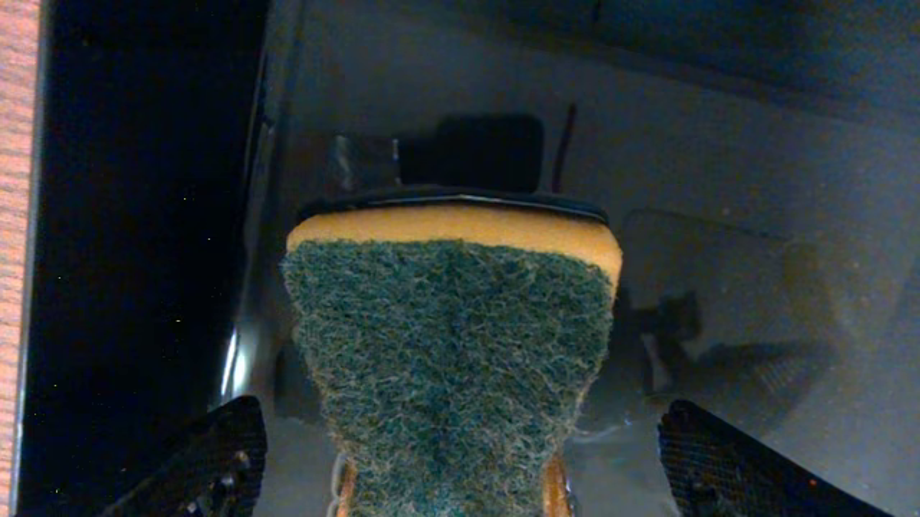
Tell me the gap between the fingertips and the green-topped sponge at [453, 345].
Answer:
The gap is 2.6 centimetres.
